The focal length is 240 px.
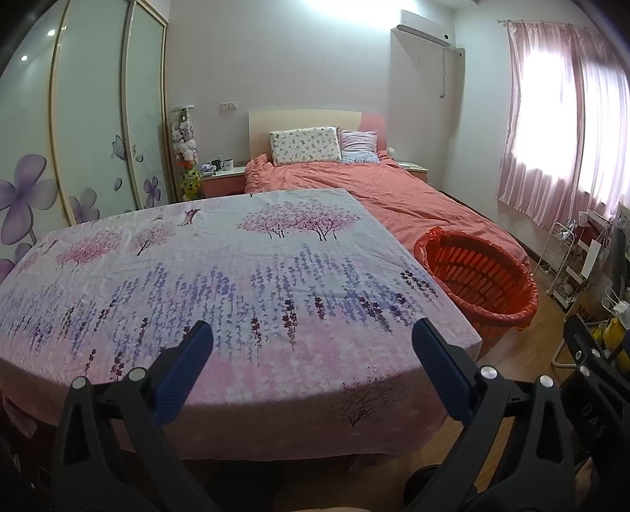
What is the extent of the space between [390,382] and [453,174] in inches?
132.35

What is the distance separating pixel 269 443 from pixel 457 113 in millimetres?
3595

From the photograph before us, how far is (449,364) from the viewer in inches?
2.97

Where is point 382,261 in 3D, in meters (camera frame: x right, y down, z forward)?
(0.108, 0.006, 0.379)

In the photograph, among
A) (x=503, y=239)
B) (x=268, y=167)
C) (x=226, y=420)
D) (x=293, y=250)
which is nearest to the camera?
(x=226, y=420)

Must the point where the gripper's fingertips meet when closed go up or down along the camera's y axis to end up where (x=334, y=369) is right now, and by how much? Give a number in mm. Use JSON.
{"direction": "down", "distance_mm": 75}

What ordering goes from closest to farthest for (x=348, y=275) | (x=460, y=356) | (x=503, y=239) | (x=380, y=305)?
(x=460, y=356)
(x=380, y=305)
(x=348, y=275)
(x=503, y=239)

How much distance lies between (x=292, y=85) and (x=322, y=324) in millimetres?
2493

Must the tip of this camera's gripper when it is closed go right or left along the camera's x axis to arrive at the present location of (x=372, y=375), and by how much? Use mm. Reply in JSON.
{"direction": "right", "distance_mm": 57}

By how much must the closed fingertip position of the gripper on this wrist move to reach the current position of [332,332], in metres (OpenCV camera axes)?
(0.020, 0.049, 0.132)

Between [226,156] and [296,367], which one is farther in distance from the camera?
[226,156]

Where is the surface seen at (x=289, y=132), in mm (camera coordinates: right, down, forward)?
(-233, -1173, 2065)

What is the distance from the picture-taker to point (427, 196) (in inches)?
59.73

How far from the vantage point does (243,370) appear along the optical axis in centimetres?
21.5

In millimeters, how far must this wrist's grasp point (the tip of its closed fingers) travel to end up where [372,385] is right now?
132

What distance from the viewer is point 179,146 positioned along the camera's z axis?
1.851 m

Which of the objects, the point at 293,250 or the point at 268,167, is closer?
the point at 293,250

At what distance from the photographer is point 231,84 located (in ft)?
5.987

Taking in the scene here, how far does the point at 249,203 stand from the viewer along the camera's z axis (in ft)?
1.944

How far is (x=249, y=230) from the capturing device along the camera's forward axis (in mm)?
468

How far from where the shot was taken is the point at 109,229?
1.606 ft

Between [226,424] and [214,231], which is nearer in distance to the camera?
[226,424]

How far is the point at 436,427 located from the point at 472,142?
10.416 feet

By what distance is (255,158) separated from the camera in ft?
6.678

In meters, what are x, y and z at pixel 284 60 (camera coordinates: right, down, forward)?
(-0.293, -1.964, 1.809)

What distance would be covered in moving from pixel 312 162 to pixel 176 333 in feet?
6.979

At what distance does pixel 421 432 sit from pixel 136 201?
2025 mm
